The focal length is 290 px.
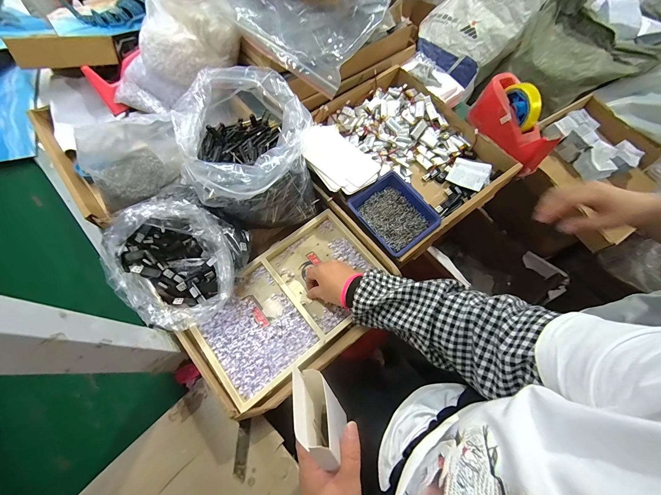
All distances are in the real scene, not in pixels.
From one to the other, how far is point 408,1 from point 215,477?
76.43 inches

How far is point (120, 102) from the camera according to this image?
631 millimetres

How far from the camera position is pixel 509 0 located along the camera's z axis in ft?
3.543

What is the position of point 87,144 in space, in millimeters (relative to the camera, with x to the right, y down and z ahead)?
(-404, -171, 474)

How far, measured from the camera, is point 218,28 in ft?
1.751

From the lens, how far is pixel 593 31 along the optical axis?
1.119m

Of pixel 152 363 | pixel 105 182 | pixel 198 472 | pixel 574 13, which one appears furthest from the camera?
pixel 574 13

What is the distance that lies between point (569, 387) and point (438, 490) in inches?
5.05

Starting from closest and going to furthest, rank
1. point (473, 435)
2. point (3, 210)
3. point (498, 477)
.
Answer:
1. point (498, 477)
2. point (473, 435)
3. point (3, 210)

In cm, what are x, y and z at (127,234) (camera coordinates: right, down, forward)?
(-31.1, -2.1, 43.6)

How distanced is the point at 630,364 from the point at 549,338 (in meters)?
0.066

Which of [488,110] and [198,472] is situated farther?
[488,110]

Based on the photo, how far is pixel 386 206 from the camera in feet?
1.841

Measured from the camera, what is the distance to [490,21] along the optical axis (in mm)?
1119

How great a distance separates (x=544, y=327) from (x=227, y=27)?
2.237ft

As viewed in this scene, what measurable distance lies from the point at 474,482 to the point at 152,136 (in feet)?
2.341

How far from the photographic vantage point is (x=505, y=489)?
0.181 metres

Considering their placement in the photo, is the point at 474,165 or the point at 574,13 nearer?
the point at 474,165

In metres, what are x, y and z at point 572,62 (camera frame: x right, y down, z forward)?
(0.913, -0.700, 1.075)

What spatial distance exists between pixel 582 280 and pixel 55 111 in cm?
154.8

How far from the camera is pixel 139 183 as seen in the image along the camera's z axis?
510mm

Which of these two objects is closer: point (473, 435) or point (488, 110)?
point (473, 435)

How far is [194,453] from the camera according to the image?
1.414 feet
